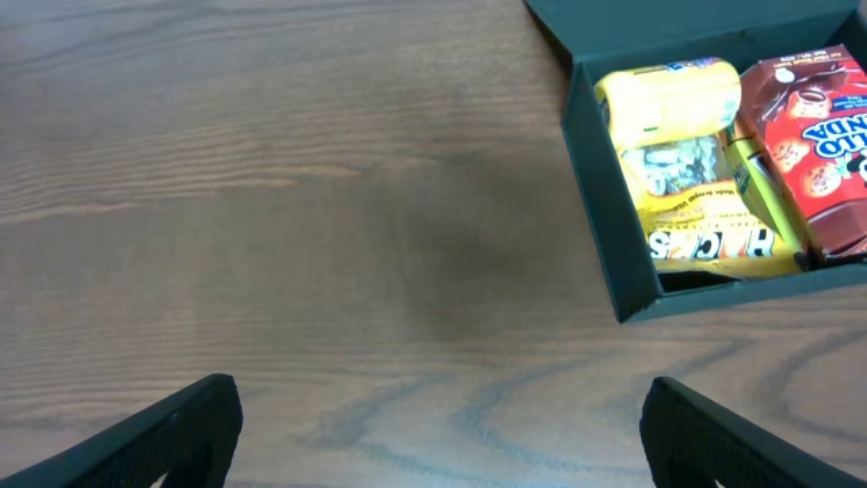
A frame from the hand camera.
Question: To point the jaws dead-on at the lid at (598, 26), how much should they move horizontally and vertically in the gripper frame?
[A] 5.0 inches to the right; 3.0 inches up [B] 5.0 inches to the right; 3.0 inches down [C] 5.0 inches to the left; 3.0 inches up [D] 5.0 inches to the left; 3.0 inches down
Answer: [A] 5.0 inches to the right; 3.0 inches up

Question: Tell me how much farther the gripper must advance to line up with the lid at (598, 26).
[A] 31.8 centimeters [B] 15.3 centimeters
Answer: [A] 31.8 centimeters

